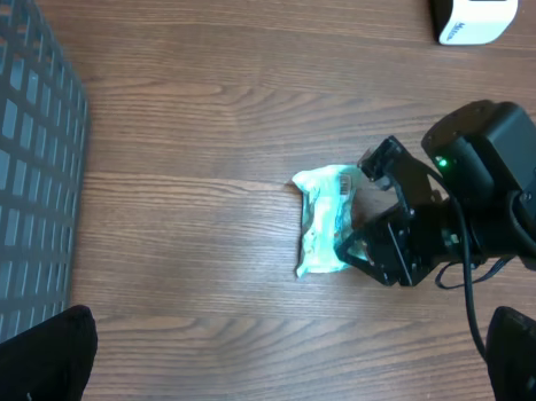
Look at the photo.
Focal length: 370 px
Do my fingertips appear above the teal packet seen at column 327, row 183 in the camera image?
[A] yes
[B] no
[B] no

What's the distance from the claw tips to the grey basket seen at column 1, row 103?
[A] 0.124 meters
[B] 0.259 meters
[B] 0.259 meters

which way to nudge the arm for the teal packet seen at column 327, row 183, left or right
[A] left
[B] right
[B] right

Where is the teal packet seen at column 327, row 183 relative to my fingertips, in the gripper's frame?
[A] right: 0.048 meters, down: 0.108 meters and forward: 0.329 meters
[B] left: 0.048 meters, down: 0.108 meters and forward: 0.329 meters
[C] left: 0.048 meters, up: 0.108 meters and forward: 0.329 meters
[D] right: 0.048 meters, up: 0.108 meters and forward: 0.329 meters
[A] right: 0.048 meters, down: 0.108 meters and forward: 0.329 meters

